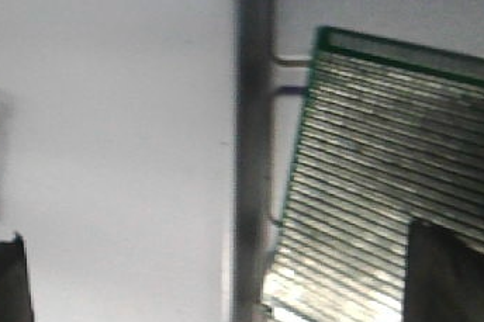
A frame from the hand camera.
In the plane normal to the approach direction, the tool must move to align with the thin green circuit board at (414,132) by 4.7 cm to the right and 0.5 cm up.
In the gripper's forward direction, the gap from the tips to the thin green circuit board measures 5.4 cm.
